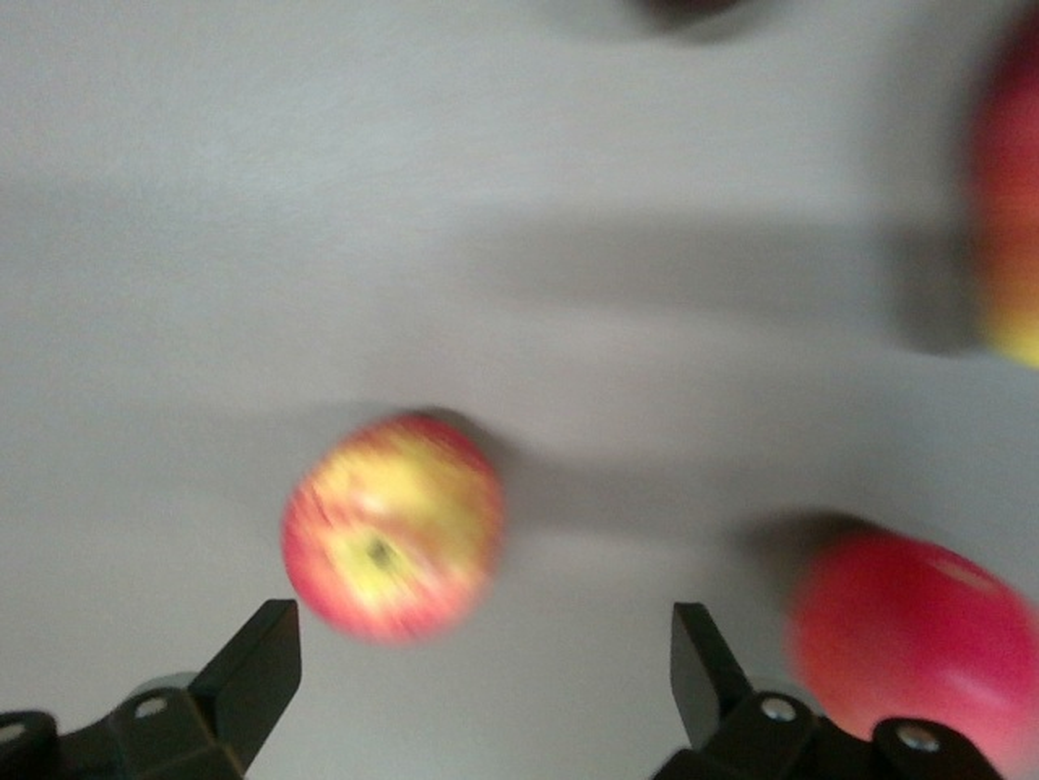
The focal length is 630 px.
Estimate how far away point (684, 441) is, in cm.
23.9
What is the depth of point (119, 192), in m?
0.231
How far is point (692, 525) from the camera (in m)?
0.248
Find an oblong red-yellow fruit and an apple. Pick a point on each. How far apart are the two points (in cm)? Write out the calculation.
Oblong red-yellow fruit: pixel (1004, 138), depth ≈ 18.7 cm
Apple: pixel (392, 528), depth ≈ 19.0 cm
Gap across the image ≈ 21.8 cm
Depth gap = 19.0 - 18.7 = 0.3 cm
Total distance = sqrt(gap across the image^2 + depth gap^2) = sqrt(21.8^2 + 0.3^2) = 21.8 cm
